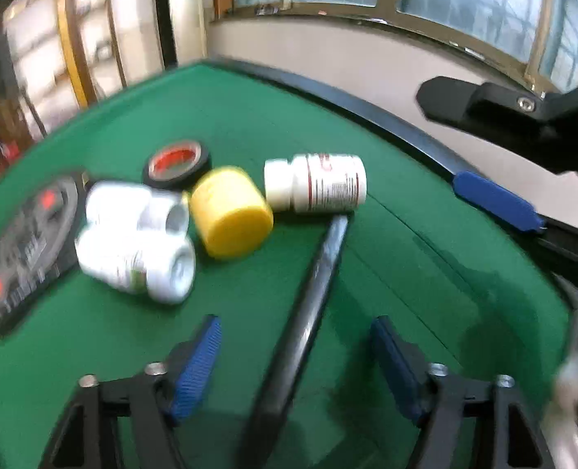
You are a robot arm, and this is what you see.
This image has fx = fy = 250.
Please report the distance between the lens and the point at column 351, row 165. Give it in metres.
0.152 metres.
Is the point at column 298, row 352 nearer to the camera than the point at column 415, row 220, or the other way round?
The point at column 298, row 352, I think.
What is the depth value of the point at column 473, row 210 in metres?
Around 0.181 metres.
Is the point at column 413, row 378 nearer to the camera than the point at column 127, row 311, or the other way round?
The point at column 413, row 378, it seems.
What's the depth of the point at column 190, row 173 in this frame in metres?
I'd say 0.182 metres.
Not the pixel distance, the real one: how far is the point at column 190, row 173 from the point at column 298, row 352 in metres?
Approximately 0.150 metres.
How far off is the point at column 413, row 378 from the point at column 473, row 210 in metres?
Looks like 0.184 metres.
